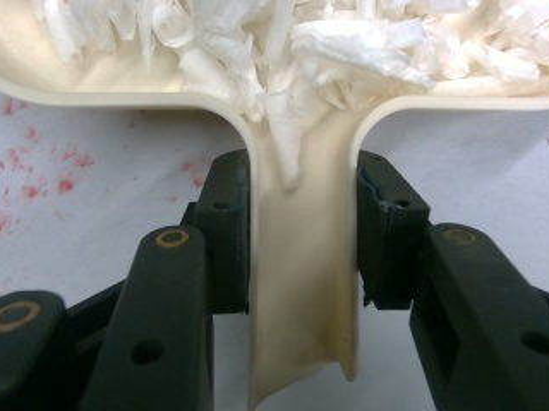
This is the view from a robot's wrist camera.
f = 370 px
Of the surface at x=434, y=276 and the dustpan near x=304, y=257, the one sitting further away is the dustpan near x=304, y=257.
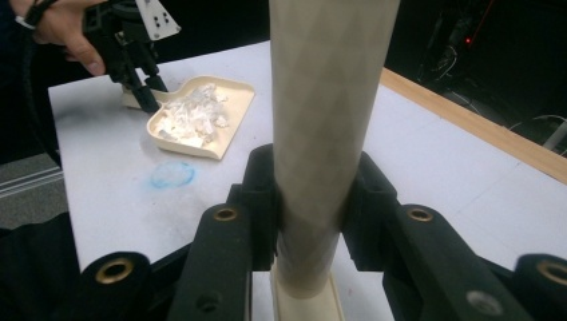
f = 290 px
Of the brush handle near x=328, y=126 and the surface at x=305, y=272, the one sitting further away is the surface at x=305, y=272.
